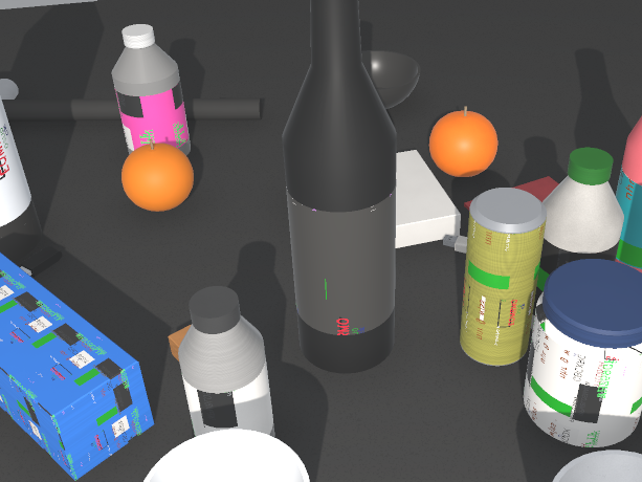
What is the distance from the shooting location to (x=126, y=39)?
0.820 meters

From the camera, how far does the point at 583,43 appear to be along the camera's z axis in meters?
1.090

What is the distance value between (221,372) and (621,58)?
772 mm

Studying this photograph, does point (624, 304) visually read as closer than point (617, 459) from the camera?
No

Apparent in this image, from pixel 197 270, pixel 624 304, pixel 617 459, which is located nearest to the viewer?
pixel 617 459

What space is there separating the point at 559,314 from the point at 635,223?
6.40 inches

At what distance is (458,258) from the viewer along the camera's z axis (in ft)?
2.409

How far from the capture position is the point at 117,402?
56.1 centimetres

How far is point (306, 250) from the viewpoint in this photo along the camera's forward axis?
570 mm

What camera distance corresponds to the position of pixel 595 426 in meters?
0.540

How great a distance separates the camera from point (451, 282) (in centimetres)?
70.8

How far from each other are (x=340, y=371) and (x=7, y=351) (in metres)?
0.235

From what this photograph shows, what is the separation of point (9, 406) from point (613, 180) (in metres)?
0.591

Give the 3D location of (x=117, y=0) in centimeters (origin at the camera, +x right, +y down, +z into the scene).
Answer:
(-30.9, -36.6, 127.6)

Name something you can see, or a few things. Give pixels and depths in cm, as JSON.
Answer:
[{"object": "plug", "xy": [456, 242], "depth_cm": 73.7}, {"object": "jar", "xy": [593, 351], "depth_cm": 50.5}, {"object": "bottle", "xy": [224, 367], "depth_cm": 50.9}, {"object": "box", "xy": [35, 357], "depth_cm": 56.7}]

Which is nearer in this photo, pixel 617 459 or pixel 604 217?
pixel 617 459

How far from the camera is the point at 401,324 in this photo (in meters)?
0.669

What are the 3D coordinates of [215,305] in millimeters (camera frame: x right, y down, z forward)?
(-64, 39, 505)
